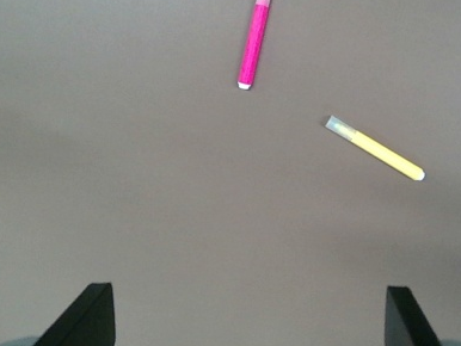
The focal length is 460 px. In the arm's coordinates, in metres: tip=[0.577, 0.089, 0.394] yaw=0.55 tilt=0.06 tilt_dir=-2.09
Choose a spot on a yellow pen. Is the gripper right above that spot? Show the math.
Yellow pen: pixel (375, 149)
Where the gripper would land: (292, 130)
Gap right in the picture: about 0.100 m
Gap up in the picture: about -0.023 m
Picture right, in the arm's axes = (cos(yaw), sin(yaw)) = (cos(0.55), sin(0.55)) = (0.853, 0.523)
Picture up, in the arm's axes = (-sin(yaw), cos(yaw)) = (-0.523, 0.853)
Move = gap right * picture right + gap up * picture up = 0.100 * (0.853, 0.523) + (-0.023) * (-0.523, 0.853) = (0.097, 0.033) m
New position = tip + move = (0.577, 0.089) + (0.097, 0.033) = (0.674, 0.122) m
Distance to move = sqrt(0.097^2 + 0.033^2) = 0.102 m
Lined up (within 0.02 m)? 0.102 >= 0.02, so no
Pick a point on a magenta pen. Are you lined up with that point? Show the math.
Magenta pen: pixel (256, 34)
Where the gripper would land: (292, 130)
Gap right in the picture: about -0.040 m
Gap up in the picture: about 0.114 m
Picture right, in the arm's axes = (cos(yaw), sin(yaw)) = (cos(0.55), sin(0.55)) = (0.853, 0.523)
Picture up, in the arm's axes = (-sin(yaw), cos(yaw)) = (-0.523, 0.853)
Move = gap right * picture right + gap up * picture up = -0.040 * (0.853, 0.523) + 0.114 * (-0.523, 0.853) = (-0.094, 0.076) m
New position = tip + move = (0.577, 0.089) + (-0.094, 0.076) = (0.483, 0.165) m
Distance to move = sqrt((-0.094)^2 + 0.076^2) = 0.121 m
Lined up (within 0.02 m)? 0.121 >= 0.02, so no
